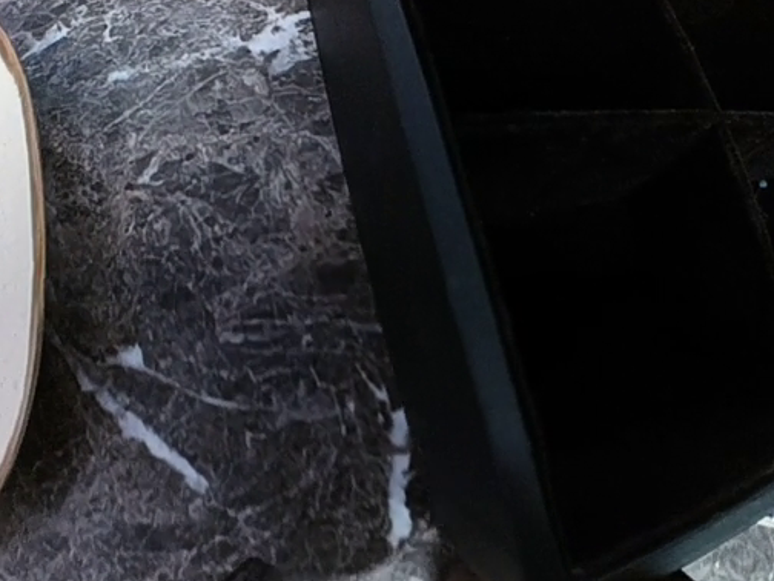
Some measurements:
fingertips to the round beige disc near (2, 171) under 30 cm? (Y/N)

Y

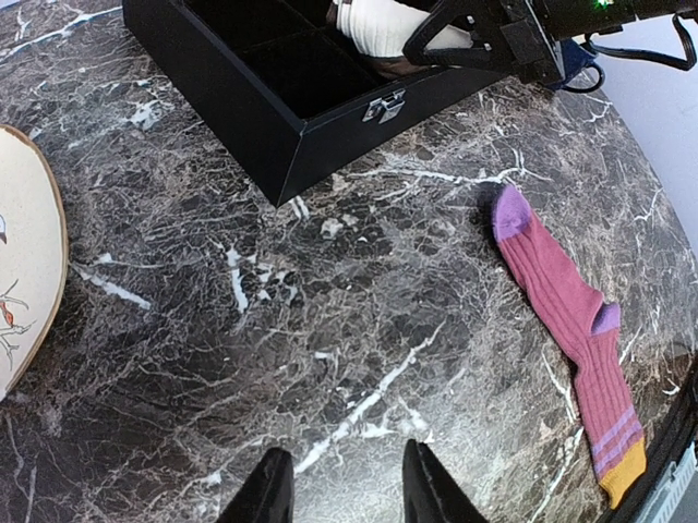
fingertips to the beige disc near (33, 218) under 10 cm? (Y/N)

N

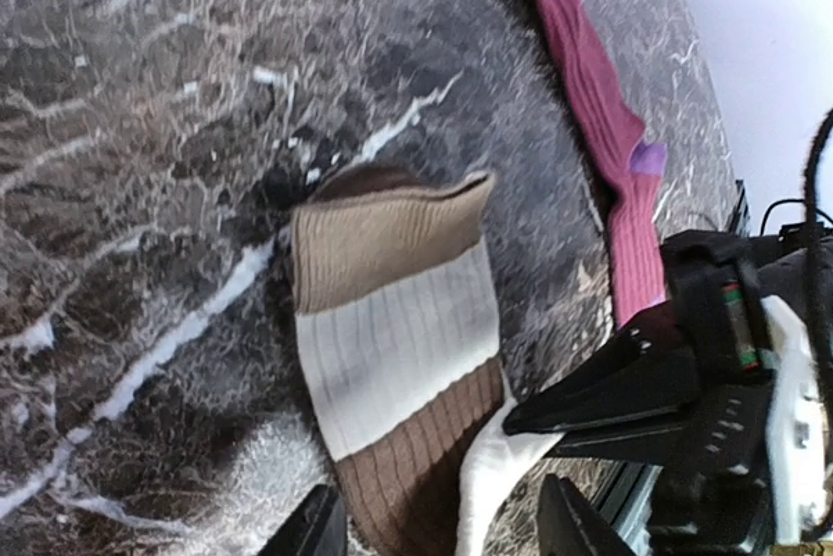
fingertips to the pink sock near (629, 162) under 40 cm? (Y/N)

Y

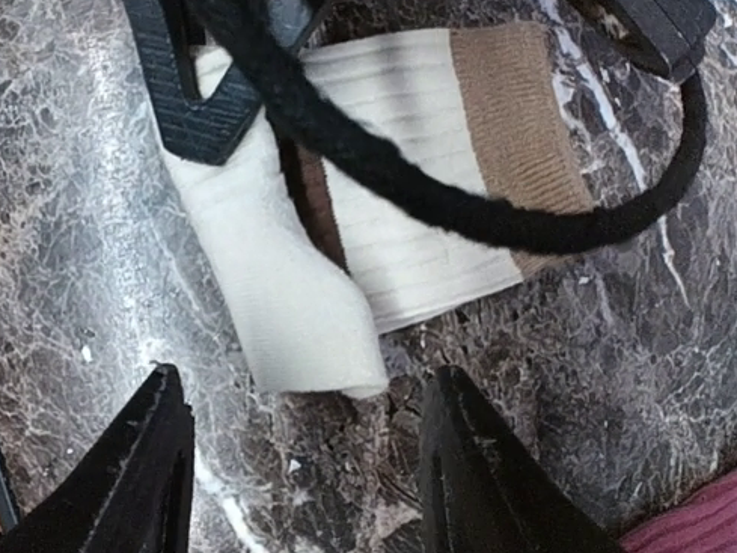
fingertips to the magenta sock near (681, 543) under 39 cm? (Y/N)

Y

